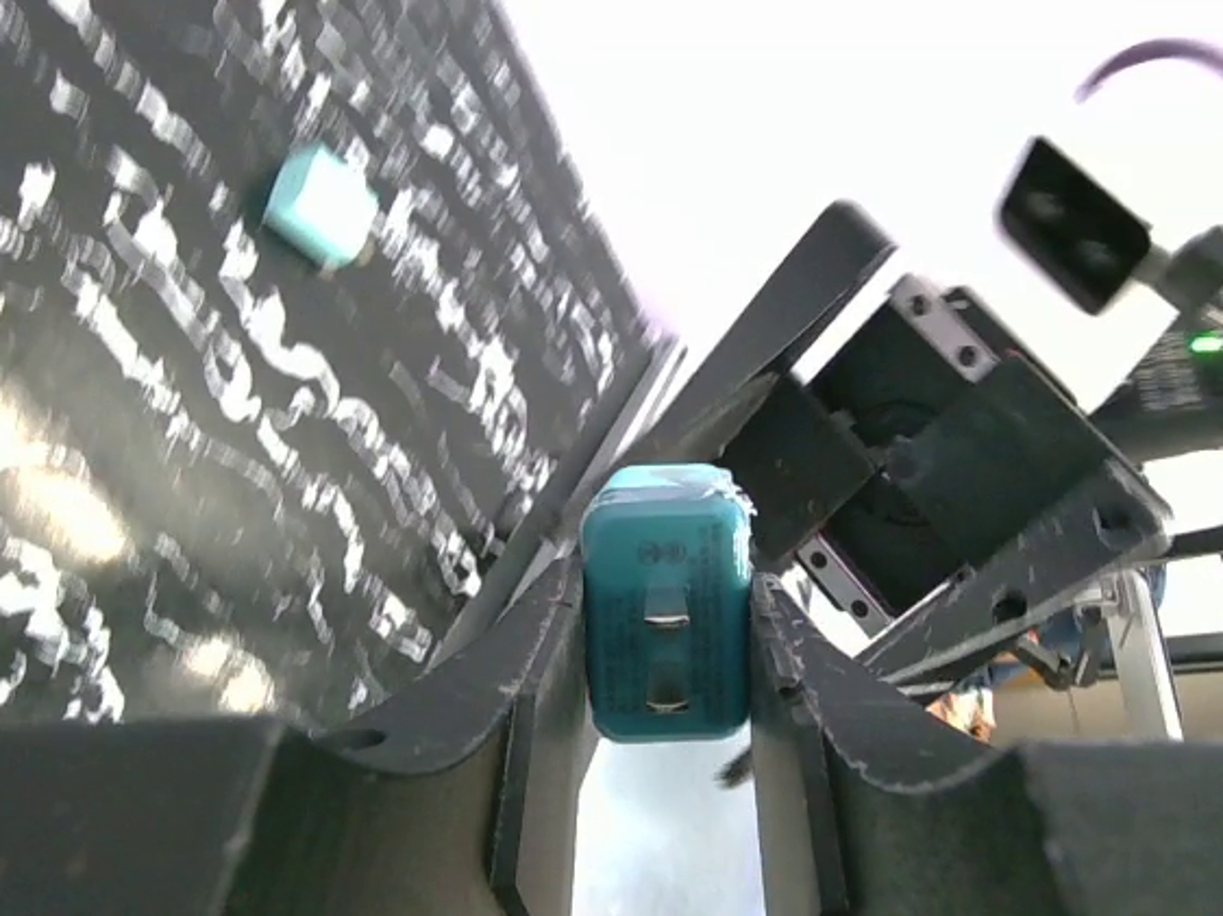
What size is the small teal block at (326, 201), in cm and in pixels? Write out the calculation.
True size ≈ 5.3 cm
Edge pixels: (294, 245), (353, 167)
Size in pixels = √((353 − 294)² + (245 − 167)²) = 98 px
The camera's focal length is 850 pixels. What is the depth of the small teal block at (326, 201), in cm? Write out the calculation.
Depth = focal length × true size ÷ size in pixels = 850 × 5.3 ÷ 98 = 46.0 cm
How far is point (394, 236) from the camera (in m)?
0.52
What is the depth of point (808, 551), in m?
0.27
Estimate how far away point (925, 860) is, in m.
0.05
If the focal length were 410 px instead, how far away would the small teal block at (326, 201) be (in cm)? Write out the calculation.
Depth = focal length × true size ÷ size in pixels = 410 × 5.3 ÷ 98 = 22.2 cm
